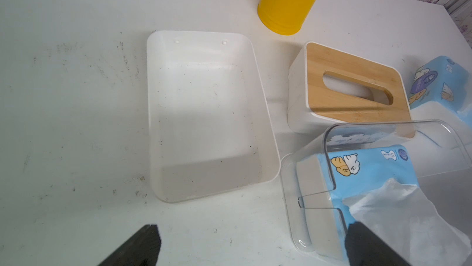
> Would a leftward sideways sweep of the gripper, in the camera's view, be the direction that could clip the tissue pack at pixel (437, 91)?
no
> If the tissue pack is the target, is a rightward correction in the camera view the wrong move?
no
